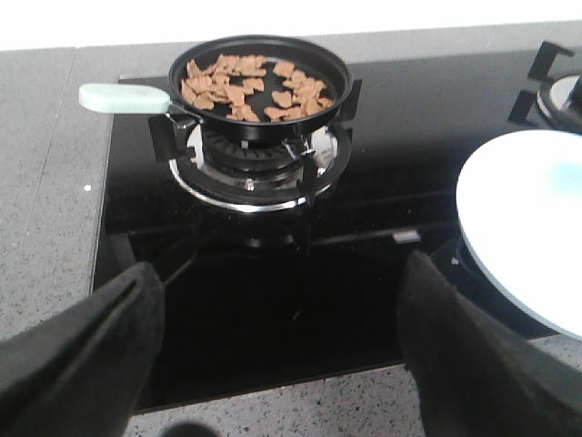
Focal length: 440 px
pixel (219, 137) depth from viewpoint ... 41.8 centimeters.
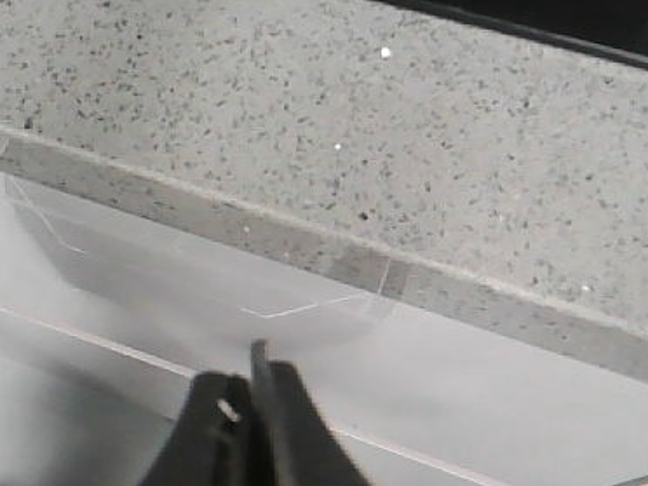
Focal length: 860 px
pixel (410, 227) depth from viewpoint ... 26.2 centimeters.
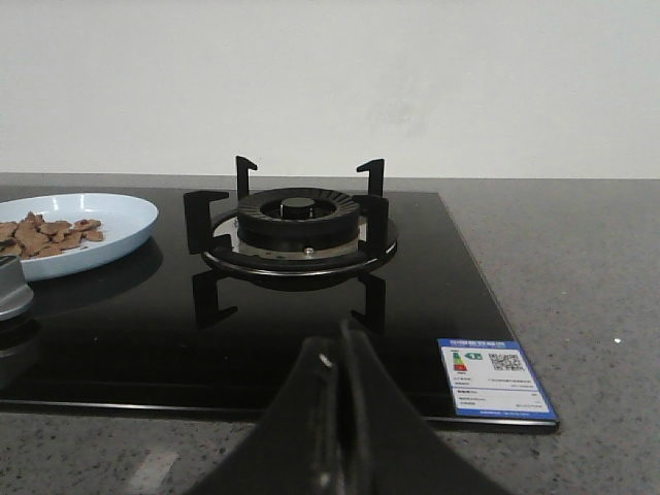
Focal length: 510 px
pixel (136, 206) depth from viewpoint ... 51.5 centimeters.
